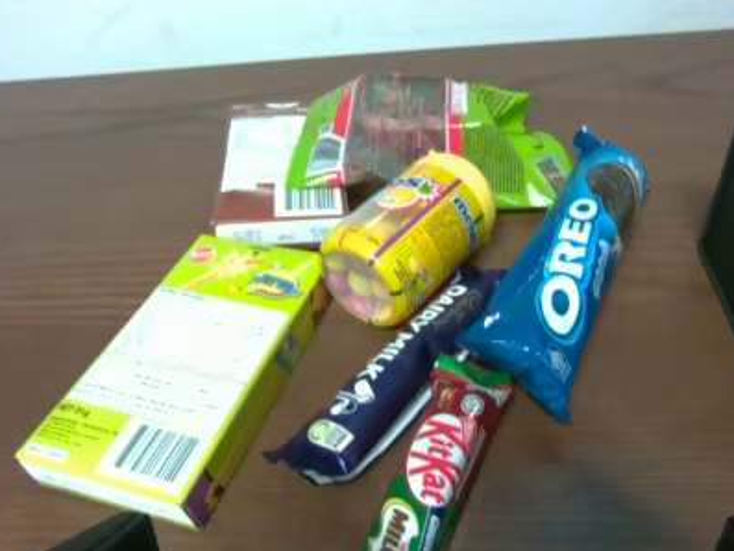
What lateral direction in this image must the yellow-green snack box @ (139,442) travel to become aligned with the gripper?
Answer: Right.
In this image, would the green packet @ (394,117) be right or left of the yellow-green snack box @ (139,442)?
Answer: Right.
In the image, going from the green packet to the yellow-green snack box @ (139,442), is the direction up or down?
Answer: Down.
